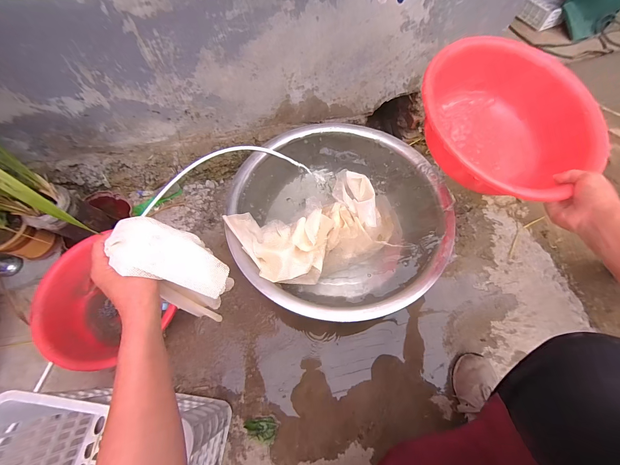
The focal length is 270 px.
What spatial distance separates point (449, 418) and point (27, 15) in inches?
51.85

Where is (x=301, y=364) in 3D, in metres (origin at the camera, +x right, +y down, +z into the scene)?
(-0.023, 0.351, 0.708)

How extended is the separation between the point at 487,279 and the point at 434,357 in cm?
29.1

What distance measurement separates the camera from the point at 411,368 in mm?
695

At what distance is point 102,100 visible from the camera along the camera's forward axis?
2.456 feet

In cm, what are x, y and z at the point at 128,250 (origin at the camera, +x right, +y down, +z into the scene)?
(-23.4, 2.3, 34.4)

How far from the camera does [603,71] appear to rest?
1399 millimetres

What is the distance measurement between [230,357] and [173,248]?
1.570ft

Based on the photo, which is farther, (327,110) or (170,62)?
(327,110)

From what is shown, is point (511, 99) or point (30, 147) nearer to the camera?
point (511, 99)

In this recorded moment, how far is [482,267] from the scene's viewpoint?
0.84 metres

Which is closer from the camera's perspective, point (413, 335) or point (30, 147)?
point (413, 335)

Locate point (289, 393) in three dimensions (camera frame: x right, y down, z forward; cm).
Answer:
(-5.1, 40.8, 67.6)

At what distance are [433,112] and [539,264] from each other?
0.72 meters

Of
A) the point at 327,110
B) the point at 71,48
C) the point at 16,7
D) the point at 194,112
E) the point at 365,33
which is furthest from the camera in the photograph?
the point at 327,110

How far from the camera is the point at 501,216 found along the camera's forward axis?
37.88 inches

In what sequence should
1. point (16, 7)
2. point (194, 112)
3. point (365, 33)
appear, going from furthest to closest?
point (194, 112) > point (365, 33) > point (16, 7)

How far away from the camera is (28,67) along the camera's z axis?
0.64m

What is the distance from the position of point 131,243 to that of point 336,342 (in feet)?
1.86

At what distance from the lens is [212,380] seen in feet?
2.29

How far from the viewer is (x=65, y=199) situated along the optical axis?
2.328 ft

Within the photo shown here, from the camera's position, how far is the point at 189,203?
0.93 metres

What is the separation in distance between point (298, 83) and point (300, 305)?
68.4cm
